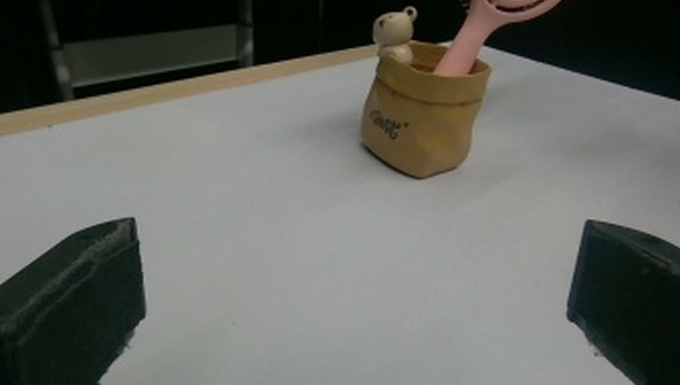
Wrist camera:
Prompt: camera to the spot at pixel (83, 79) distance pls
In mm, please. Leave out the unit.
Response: 1546

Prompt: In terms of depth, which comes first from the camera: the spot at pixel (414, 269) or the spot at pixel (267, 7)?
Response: spot at pixel (414, 269)

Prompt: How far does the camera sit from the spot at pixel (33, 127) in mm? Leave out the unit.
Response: 381

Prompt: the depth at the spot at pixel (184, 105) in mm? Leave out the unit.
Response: 392

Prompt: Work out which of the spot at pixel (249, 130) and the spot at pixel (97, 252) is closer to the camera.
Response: spot at pixel (97, 252)

